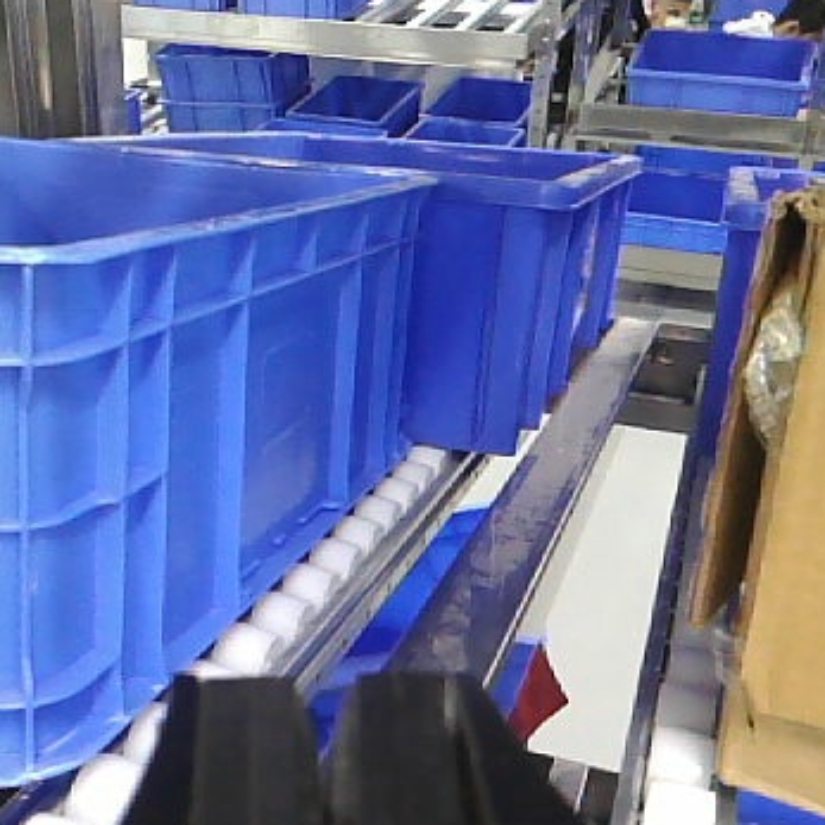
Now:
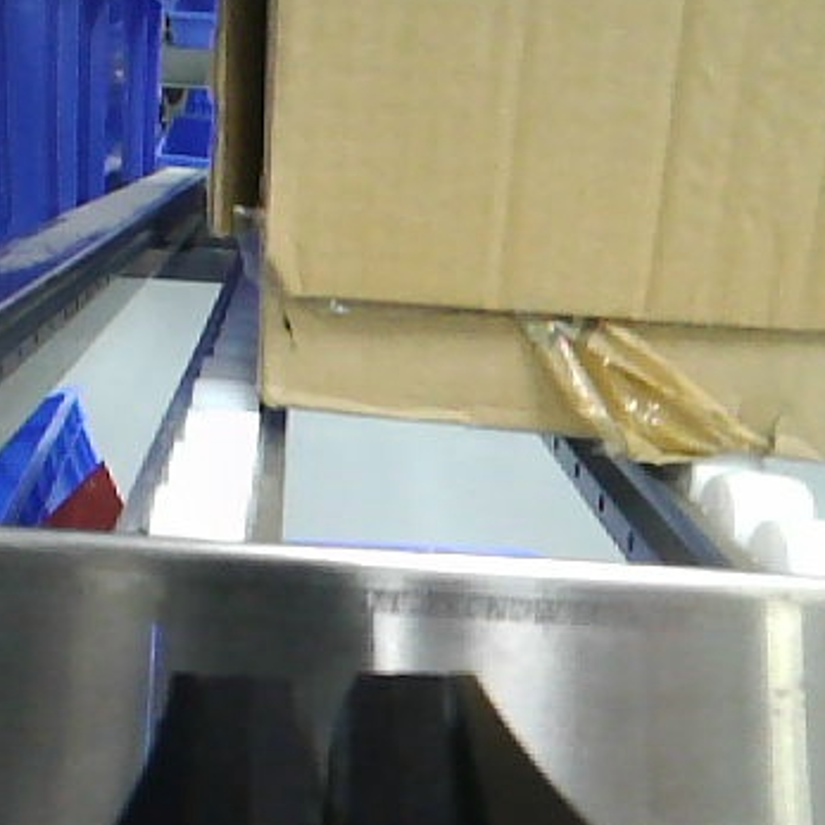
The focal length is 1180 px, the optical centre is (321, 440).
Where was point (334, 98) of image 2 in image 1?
[821, 562]
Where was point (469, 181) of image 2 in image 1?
out of view
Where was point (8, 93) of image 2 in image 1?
[495, 333]
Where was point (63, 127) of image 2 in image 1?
[537, 355]
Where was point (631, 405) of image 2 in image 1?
out of view
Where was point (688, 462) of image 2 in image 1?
out of view
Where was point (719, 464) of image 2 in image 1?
out of view
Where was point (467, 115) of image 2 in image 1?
out of view
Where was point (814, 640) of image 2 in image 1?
out of view
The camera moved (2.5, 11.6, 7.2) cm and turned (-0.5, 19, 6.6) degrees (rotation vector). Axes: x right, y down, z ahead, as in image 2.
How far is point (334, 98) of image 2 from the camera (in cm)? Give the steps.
In image 1: (821, 562)
Lens distortion: small
Without the rotation = (821, 562) rotated by (0.5, -19, -6.6) degrees = (412, 510)
Shift in y = 510 − 98 = 412 px
Pixels from centre = 510 − 440 = 70 px
Depth = (focal length × move down − pixels from centre × move ahead) / shift = (1180 × 11.6 − 70 × 7.2) / 412 = (13688 − 504) / 412 = 13184 / 412 = 32.0 cm
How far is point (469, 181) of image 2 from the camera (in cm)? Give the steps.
In image 1: out of view, so can't triangulate
Estimated depth ≈ 32.3 cm
